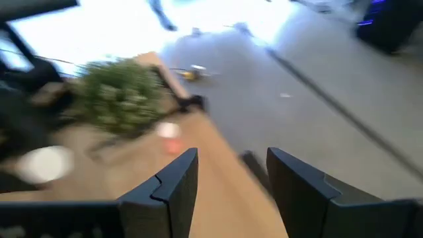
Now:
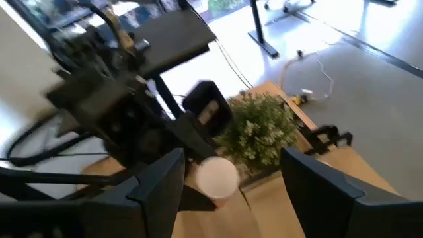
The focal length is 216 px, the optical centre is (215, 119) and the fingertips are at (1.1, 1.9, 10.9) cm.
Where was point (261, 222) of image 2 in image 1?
[116, 183]
